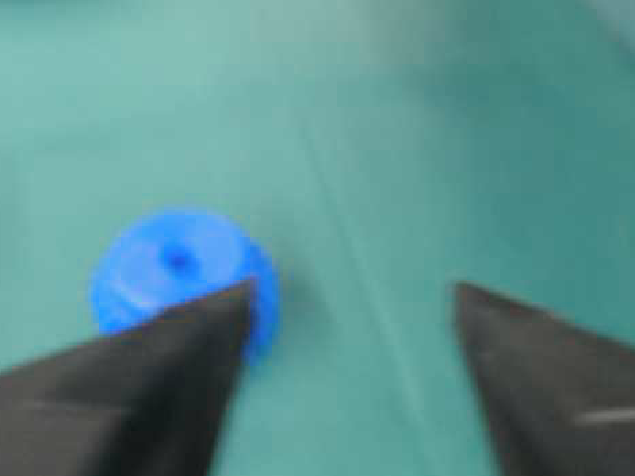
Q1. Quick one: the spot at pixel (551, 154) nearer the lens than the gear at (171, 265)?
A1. no

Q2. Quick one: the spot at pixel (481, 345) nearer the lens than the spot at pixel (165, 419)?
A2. no

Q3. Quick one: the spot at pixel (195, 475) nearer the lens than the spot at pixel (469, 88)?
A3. yes

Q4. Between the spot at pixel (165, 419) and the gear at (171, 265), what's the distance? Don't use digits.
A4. eleven inches

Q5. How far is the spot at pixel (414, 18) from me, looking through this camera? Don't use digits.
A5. twenty-three inches

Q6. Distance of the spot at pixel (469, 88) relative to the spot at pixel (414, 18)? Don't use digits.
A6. three inches

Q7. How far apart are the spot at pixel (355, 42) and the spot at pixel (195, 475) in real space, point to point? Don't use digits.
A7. nineteen inches

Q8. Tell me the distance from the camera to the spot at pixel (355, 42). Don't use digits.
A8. twenty-three inches

